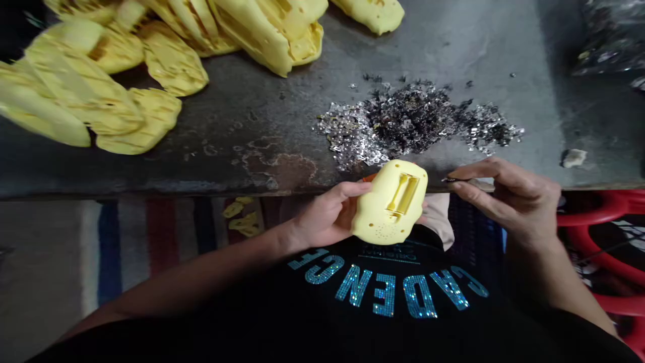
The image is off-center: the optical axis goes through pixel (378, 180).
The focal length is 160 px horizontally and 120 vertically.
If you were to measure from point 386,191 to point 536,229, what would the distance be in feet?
0.484

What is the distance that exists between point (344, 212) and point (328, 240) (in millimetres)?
46

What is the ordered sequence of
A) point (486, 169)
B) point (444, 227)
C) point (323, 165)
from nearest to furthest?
point (486, 169)
point (323, 165)
point (444, 227)

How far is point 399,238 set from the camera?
16.9 centimetres

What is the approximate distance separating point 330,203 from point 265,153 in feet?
0.514

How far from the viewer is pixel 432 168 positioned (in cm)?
24.4

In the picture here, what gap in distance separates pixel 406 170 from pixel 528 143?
239mm

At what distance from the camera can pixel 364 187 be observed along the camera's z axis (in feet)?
0.510

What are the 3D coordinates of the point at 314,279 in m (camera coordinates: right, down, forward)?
(-0.054, 0.111, 0.138)

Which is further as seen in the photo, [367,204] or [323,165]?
[323,165]

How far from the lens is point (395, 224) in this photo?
16.3 centimetres

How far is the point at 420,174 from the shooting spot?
17.8 cm

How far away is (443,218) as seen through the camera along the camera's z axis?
1.243ft

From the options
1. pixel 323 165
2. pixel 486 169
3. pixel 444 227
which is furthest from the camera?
pixel 444 227

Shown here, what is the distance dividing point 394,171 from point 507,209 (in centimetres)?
11.8

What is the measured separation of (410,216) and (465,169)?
8.4 cm

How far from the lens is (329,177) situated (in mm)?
231

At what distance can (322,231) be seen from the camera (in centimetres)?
18.1

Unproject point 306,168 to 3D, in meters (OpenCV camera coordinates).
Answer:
(-0.101, -0.022, 0.230)

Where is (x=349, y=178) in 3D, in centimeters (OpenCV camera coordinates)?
(-4.2, -0.3, 23.4)

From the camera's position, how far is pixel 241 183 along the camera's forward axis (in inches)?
8.82
